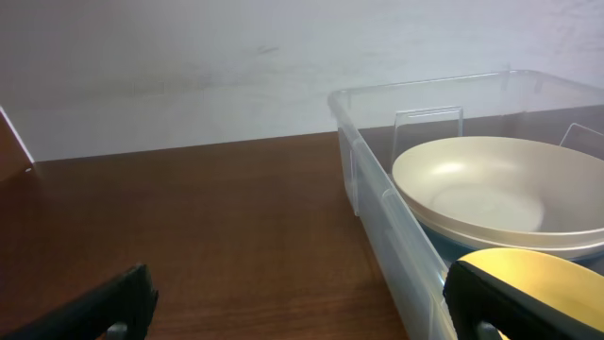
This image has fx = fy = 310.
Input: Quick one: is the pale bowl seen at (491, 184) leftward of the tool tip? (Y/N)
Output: N
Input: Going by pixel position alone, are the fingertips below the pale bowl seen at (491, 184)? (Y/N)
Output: Y
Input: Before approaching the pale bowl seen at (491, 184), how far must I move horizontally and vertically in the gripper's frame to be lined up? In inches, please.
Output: right 9.1 in and down 4.2 in
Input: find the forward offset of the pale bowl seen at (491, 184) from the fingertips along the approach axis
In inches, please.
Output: 10.2 in
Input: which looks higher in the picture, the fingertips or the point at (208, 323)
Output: the fingertips
